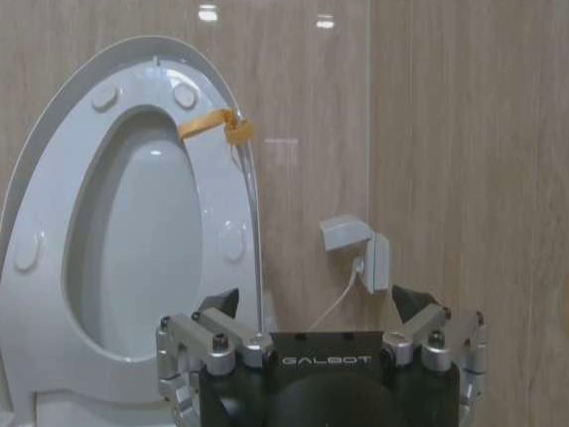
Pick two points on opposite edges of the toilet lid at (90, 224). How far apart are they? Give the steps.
Physical size ~ 37.3 cm
Opposite edges: (0, 229), (256, 216)
Size in pixels = sqrt((256 - 0)**2 + (229 - 216)**2) = 256 px
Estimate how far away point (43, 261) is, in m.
0.454
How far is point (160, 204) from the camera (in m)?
0.546
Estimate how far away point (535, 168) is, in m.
0.370
